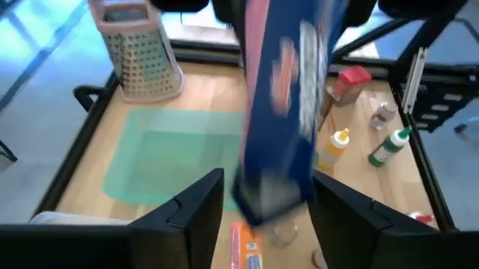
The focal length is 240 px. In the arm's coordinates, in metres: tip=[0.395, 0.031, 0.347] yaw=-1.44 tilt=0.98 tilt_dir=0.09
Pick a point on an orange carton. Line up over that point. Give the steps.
Orange carton: at (245, 255)
Going straight down, the gripper lands at: (264, 179)
Error right in the image: about 0.005 m, ignoring height (the point only appears left of the landing spot because of the viewpoint)
Error up in the image: about 0.008 m, ignoring height (the point only appears below the landing spot because of the viewpoint)
Image right, in the arm's axes = (cos(yaw), sin(yaw)) = (cos(-1.44), sin(-1.44)) = (0.130, -0.991)
Image up, in the arm's axes = (-sin(yaw), cos(yaw)) = (0.991, 0.130)
Move = error right * image right + error up * image up = 0.005 * (0.130, -0.991) + 0.008 * (0.991, 0.130) = (0.009, -0.004) m
New position = tip + move = (0.395, 0.031) + (0.009, -0.004) = (0.404, 0.027) m
Distance to move = sqrt(0.009^2 + (-0.004)^2) = 0.010 m
Already lined up (within 0.02 m)? 0.010 < 0.02, so yes
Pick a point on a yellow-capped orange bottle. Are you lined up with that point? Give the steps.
Yellow-capped orange bottle: at (338, 142)
Going straight down, the gripper lands at: (264, 179)
Error right in the image: about 0.176 m
Error up in the image: about 0.199 m
Image right, in the arm's axes = (cos(yaw), sin(yaw)) = (cos(-1.44), sin(-1.44)) = (0.130, -0.991)
Image up, in the arm's axes = (-sin(yaw), cos(yaw)) = (0.991, 0.130)
Move = error right * image right + error up * image up = 0.176 * (0.130, -0.991) + 0.199 * (0.991, 0.130) = (0.220, -0.149) m
New position = tip + move = (0.395, 0.031) + (0.220, -0.149) = (0.615, -0.118) m
Distance to move = sqrt(0.220^2 + (-0.149)^2) = 0.266 m
Lined up (within 0.02 m)? 0.266 >= 0.02, so no
